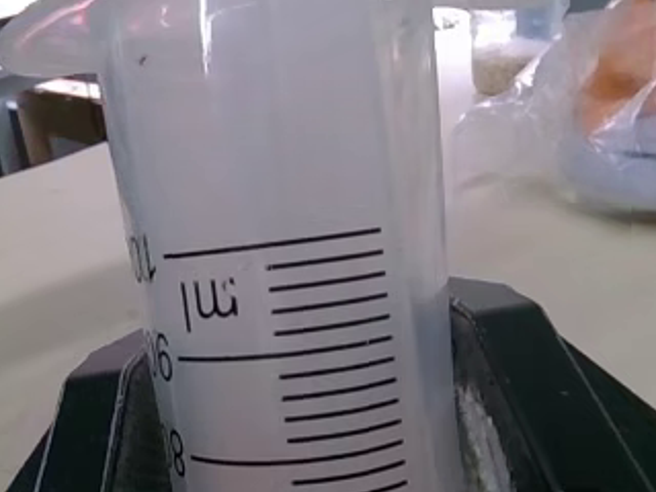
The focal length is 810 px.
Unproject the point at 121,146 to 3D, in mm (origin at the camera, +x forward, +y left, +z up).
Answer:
(78, 20, 10)

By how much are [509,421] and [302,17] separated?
40 mm

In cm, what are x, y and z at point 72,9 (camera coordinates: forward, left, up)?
(7.8, 2.5, 2.3)

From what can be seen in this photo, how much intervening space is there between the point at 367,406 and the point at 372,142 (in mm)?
24

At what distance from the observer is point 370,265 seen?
7.6 cm

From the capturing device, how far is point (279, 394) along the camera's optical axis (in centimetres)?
7.5

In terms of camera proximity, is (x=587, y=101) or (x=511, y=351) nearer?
(x=511, y=351)

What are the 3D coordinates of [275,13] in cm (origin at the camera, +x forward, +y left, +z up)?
(7.4, 0.5, 2.1)

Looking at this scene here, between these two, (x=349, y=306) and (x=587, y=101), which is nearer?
(x=349, y=306)

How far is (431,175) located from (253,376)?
0.086 ft

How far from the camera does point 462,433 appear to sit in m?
0.08

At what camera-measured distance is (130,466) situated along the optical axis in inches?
2.71

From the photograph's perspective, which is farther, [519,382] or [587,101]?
[587,101]

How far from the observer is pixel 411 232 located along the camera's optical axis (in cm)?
7.8

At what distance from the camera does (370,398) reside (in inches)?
3.00

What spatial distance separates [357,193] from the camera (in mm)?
76

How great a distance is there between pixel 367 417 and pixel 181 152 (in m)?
0.03

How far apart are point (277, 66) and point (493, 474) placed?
4.2 cm

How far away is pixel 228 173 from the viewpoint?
74 millimetres

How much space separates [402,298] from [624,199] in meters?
0.33

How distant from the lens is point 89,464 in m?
0.07
